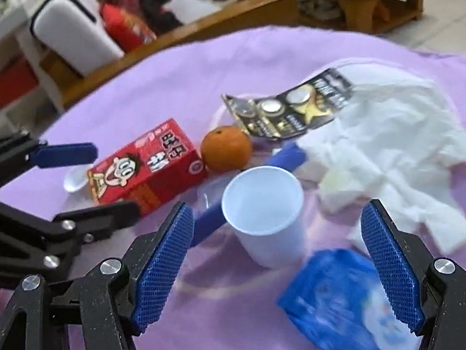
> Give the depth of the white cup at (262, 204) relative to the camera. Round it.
~15 cm.
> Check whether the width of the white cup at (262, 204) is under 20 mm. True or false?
False.
